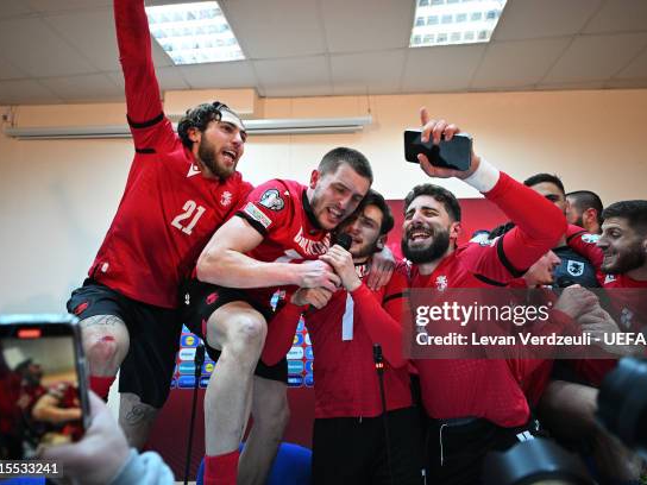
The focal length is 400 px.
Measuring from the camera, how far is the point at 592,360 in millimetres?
1694

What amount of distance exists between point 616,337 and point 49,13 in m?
4.29

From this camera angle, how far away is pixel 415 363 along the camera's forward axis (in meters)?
1.66

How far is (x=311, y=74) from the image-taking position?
3777mm

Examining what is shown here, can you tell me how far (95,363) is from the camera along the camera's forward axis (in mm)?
1315

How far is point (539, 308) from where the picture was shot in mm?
1809

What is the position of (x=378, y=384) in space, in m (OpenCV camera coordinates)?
(0.23, 0.58, 1.63)

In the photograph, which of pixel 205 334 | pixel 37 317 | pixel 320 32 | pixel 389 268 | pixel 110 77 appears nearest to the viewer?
pixel 37 317

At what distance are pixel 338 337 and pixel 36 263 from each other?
3590 millimetres

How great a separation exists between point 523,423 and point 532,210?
80cm

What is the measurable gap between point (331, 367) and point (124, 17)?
1.69 metres

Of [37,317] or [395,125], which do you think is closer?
[37,317]

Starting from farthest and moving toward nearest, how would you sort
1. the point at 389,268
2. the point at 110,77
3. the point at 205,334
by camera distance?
the point at 110,77, the point at 389,268, the point at 205,334

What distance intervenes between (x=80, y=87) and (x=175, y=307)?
3.45 meters

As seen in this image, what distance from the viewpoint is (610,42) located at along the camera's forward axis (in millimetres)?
3346

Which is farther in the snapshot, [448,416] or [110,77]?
[110,77]

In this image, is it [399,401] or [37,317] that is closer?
[37,317]

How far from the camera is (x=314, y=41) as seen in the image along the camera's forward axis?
133 inches

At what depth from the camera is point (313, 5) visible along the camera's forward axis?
119 inches

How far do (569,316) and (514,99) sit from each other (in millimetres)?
3001

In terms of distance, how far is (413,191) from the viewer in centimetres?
210

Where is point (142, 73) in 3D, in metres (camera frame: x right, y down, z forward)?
(-0.77, -0.72, 1.74)

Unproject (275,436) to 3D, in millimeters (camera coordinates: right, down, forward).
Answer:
(-200, 815, 1692)
